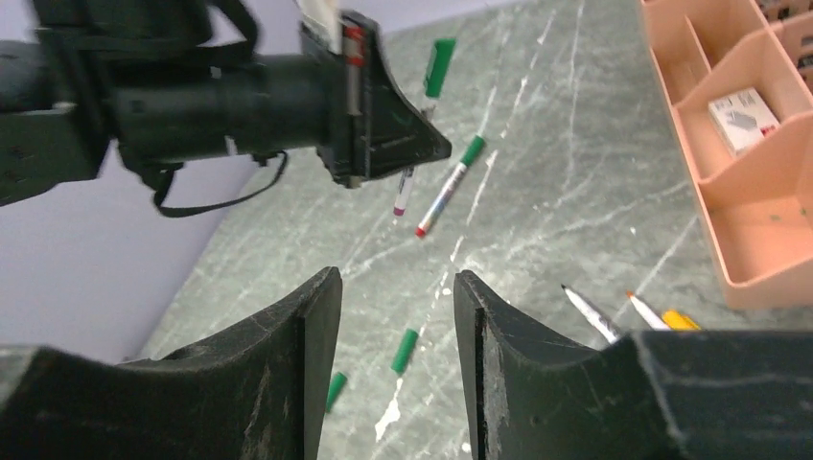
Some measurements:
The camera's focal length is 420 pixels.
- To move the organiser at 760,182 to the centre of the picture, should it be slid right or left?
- Left.
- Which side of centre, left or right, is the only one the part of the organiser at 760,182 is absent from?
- Left.
